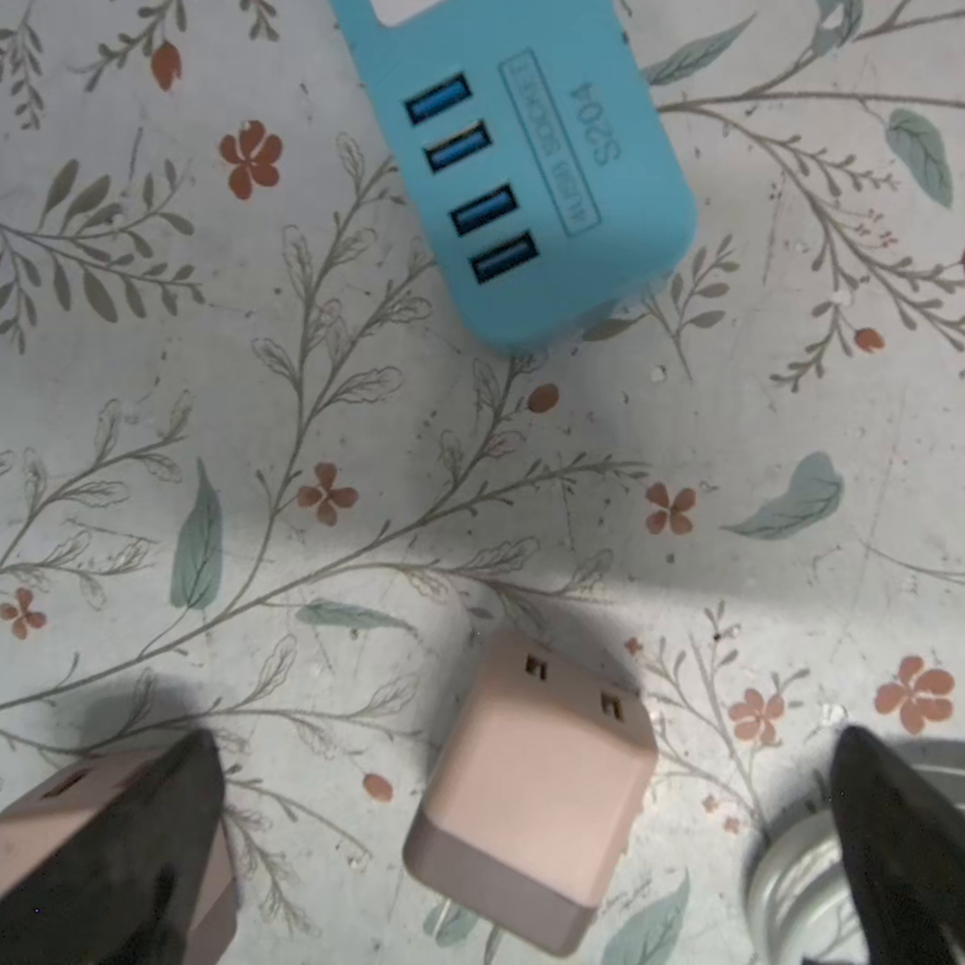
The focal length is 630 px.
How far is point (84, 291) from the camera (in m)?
0.159
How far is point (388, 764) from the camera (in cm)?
15.5
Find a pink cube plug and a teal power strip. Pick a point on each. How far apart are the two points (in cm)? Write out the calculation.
Pink cube plug: pixel (534, 800), depth ≈ 12.6 cm
Teal power strip: pixel (501, 142), depth ≈ 11.9 cm
Offset across the image ≈ 12.2 cm
Depth offset = 12.6 - 11.9 = 0.7 cm
Straight-line distance = √(offset across the image² + depth offset²) = √(12.2² + 0.7²) = 12.2 cm
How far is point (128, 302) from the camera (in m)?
0.158
